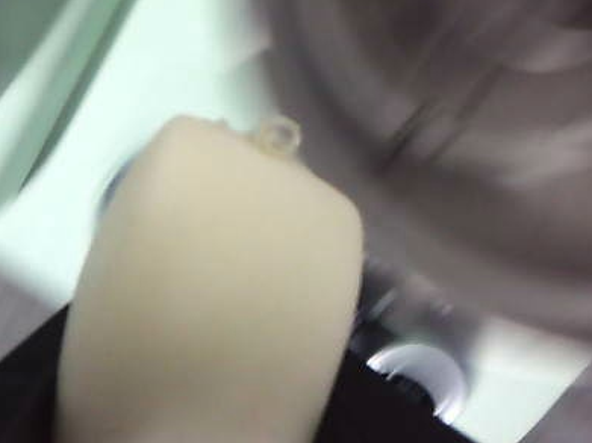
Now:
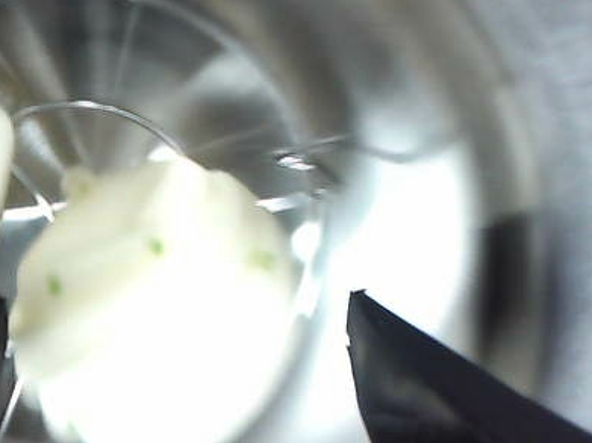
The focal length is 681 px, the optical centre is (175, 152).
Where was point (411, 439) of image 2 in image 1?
on the gripper
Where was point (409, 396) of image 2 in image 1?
on the gripper
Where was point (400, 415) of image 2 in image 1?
on the gripper
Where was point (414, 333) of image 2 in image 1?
on the gripper
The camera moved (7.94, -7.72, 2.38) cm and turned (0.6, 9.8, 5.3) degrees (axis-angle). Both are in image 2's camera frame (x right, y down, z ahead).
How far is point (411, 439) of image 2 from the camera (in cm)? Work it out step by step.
Same point in image 1: it moves with the camera, so can't triangulate
Estimated depth: about 9.7 cm
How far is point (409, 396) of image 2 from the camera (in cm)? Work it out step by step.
Same point in image 1: it moves with the camera, so can't triangulate
Estimated depth: about 9.6 cm
